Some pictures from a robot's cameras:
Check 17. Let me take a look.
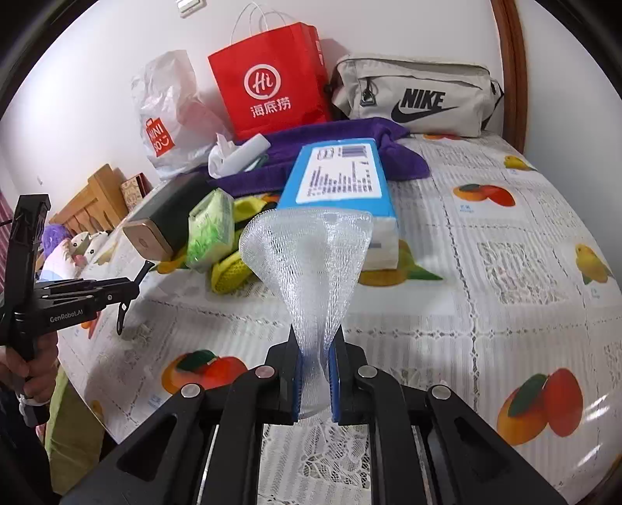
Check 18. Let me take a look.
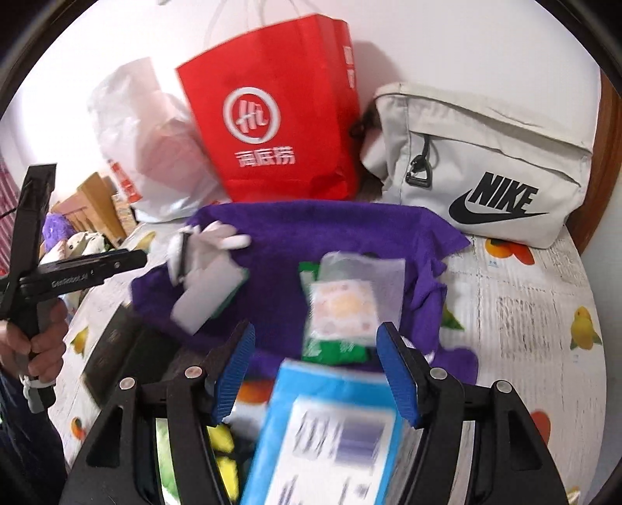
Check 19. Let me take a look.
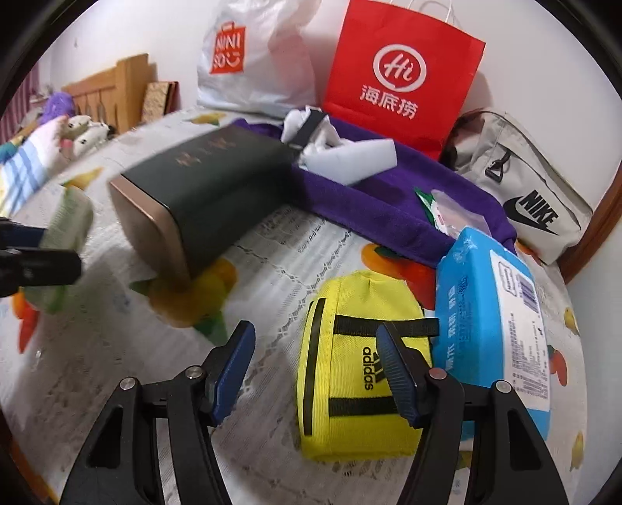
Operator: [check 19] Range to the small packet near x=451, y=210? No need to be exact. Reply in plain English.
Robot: The camera is 10 inches from the small packet near x=451, y=210.
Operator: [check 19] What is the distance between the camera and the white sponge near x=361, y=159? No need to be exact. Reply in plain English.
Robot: About 8 inches from the camera.
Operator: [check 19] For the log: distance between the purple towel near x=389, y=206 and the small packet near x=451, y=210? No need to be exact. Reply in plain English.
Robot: It comes to 5 inches.
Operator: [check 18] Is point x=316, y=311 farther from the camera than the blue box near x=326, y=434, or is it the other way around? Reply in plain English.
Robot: Point x=316, y=311 is further away.
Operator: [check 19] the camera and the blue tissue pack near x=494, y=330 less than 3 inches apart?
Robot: nope
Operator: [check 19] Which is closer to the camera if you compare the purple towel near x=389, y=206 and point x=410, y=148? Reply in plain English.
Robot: The purple towel near x=389, y=206 is in front.
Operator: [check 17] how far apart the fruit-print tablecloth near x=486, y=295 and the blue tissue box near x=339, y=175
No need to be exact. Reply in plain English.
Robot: The distance is about 6 inches.
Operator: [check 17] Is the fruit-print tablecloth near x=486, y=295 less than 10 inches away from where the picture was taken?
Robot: yep
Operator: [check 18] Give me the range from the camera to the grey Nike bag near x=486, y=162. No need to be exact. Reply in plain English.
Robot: About 8 inches.
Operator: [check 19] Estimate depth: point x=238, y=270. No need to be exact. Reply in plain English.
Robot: Its depth is about 6 inches.
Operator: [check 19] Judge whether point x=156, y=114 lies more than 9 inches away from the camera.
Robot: yep
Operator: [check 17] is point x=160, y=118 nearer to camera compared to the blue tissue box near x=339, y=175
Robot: nope
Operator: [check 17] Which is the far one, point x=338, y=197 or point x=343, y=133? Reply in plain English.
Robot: That would be point x=343, y=133.
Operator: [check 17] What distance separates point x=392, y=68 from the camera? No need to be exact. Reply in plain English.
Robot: Point x=392, y=68 sits about 13 inches away.
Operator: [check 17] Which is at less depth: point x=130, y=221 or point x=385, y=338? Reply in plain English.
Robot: Point x=385, y=338, by the look of it.
